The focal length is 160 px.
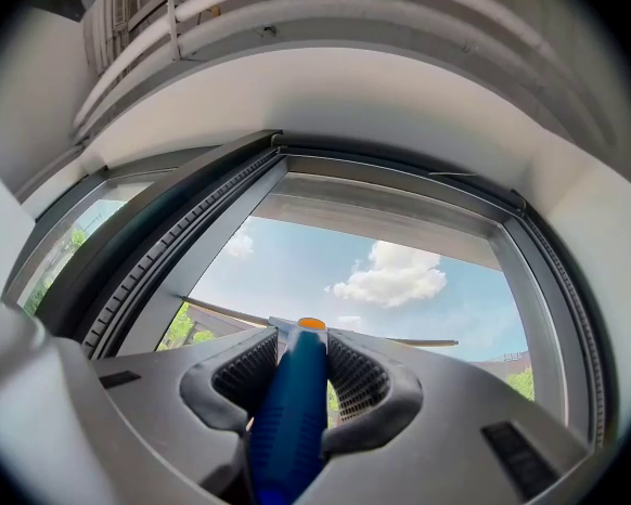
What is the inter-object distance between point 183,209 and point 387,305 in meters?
0.416

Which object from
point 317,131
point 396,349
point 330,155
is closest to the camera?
point 396,349

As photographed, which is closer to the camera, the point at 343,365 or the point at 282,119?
the point at 343,365

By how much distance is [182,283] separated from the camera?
18.1cm

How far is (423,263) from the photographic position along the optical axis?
15.04 inches

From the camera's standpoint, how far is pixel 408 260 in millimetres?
388

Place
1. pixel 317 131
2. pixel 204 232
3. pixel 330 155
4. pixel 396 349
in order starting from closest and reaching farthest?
pixel 396 349
pixel 204 232
pixel 330 155
pixel 317 131

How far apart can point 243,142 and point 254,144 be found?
3.0cm

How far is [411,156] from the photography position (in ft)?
1.150

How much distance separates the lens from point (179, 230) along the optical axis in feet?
0.567

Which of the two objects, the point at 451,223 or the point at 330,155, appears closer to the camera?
the point at 330,155

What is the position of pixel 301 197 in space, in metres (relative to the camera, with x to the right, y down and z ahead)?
(-0.041, -0.168, 0.481)

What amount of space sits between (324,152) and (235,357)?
1.405ft

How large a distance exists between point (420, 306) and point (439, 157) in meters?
0.444

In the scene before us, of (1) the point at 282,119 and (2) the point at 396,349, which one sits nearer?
(2) the point at 396,349

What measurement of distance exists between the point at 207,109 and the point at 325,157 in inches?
19.90

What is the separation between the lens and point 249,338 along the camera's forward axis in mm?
78

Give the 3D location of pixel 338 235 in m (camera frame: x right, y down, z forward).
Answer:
(0.063, -0.045, 0.433)

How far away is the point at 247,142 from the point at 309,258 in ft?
1.063

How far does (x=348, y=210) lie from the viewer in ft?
1.537

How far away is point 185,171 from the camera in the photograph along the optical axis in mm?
209

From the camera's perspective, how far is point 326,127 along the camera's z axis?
16.53 inches

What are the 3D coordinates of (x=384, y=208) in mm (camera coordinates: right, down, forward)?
(208, -131, 463)
